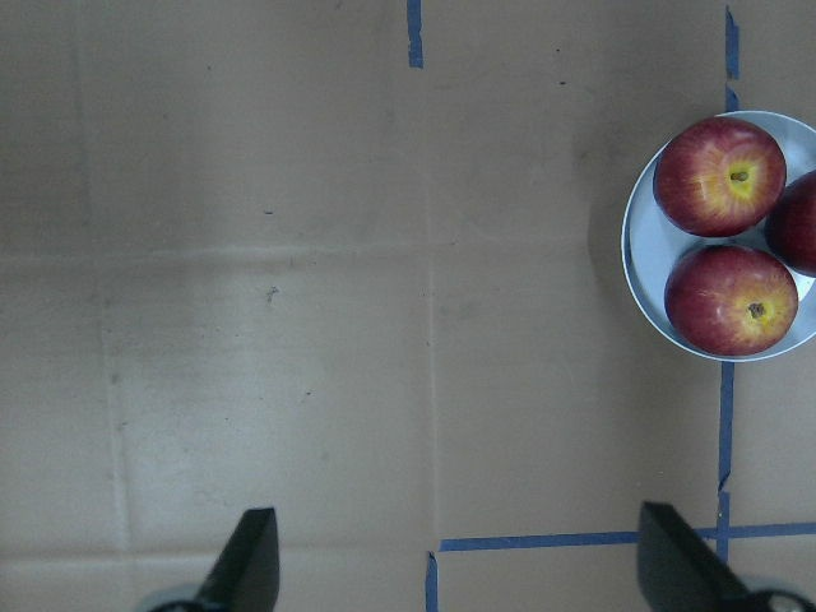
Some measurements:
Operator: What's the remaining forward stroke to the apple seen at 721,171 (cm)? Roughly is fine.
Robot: 22 centimeters.
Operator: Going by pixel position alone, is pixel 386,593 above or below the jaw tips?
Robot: Below.
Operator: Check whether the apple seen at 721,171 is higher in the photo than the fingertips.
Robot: Yes.
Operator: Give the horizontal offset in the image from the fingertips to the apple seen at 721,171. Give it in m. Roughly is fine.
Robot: Right 0.18 meters.
